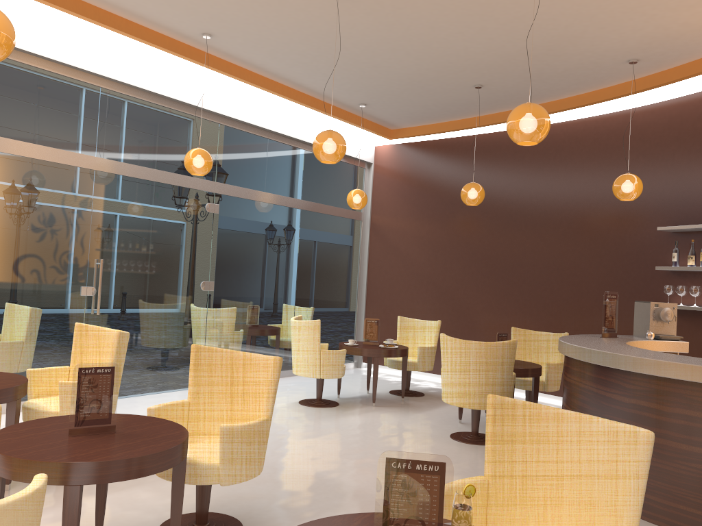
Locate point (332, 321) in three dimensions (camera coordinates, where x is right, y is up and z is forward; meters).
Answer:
(-0.30, -0.94, 9.77)

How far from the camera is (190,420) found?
3.76 meters

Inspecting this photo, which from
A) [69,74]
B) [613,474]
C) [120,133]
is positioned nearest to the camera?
[613,474]

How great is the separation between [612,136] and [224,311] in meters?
5.47

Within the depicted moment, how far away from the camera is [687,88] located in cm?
692

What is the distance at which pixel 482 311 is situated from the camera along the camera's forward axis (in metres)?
8.98

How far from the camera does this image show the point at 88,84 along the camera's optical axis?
6425 mm

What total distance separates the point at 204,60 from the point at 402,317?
4222 mm

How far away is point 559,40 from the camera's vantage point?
19.9 feet

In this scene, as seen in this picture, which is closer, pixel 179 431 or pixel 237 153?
pixel 179 431

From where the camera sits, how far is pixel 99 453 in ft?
8.48

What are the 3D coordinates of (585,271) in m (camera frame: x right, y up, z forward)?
(3.04, -0.11, 7.87)

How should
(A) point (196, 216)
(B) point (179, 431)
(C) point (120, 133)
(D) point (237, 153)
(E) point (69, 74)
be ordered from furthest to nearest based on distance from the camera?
(D) point (237, 153) → (A) point (196, 216) → (C) point (120, 133) → (E) point (69, 74) → (B) point (179, 431)

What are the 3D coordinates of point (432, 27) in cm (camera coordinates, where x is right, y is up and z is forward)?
(80, 231, 595)

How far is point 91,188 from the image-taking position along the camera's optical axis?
21.3 feet

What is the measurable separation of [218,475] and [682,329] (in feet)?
18.5

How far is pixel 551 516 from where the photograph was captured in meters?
2.50

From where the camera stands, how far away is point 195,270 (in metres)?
7.60

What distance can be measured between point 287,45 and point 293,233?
307 centimetres

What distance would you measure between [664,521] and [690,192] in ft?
14.2

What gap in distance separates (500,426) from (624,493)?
0.56 m

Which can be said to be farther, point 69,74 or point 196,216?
point 196,216

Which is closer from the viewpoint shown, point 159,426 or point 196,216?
point 159,426
